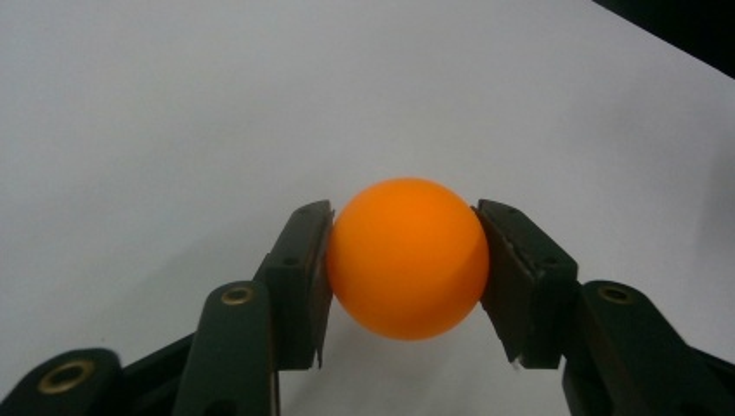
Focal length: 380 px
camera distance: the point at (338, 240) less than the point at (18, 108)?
Yes.
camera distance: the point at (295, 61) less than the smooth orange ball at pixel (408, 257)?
No.
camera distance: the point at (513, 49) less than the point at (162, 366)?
No.
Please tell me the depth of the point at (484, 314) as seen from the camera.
Around 15.1 centimeters.
